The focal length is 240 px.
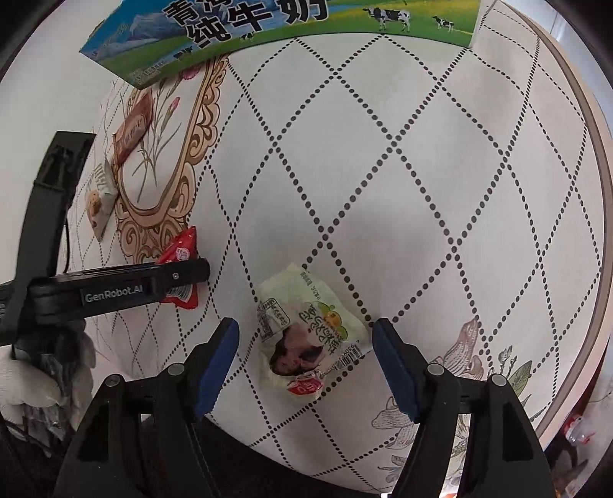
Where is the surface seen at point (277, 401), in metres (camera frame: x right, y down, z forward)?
(-0.019, 0.098, 0.142)

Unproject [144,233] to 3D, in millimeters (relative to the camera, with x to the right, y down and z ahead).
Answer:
(-157, -25, 191)

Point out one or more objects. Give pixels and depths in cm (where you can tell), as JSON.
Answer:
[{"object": "white crumpled snack pack", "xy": [306, 333], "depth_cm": 12.8}, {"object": "milk carton", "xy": [267, 30]}, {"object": "round table", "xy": [441, 160], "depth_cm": 9.9}]

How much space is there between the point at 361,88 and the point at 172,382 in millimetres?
170

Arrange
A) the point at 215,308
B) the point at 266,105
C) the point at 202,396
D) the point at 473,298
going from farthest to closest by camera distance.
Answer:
the point at 215,308 → the point at 266,105 → the point at 473,298 → the point at 202,396

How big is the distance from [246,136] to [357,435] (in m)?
0.209

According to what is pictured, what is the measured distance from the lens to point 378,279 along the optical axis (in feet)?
0.372

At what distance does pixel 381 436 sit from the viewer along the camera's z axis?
117 millimetres

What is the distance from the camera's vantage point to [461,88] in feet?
0.301

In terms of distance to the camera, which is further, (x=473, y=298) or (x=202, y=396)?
(x=473, y=298)

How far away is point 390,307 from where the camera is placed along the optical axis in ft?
0.367

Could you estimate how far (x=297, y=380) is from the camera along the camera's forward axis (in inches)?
5.23

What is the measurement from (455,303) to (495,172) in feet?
0.245

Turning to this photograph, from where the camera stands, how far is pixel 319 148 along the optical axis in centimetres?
11.9

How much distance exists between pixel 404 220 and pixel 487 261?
0.052 meters

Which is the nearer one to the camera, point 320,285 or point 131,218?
point 320,285

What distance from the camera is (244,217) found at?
138 mm

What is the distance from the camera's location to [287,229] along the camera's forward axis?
0.127 metres
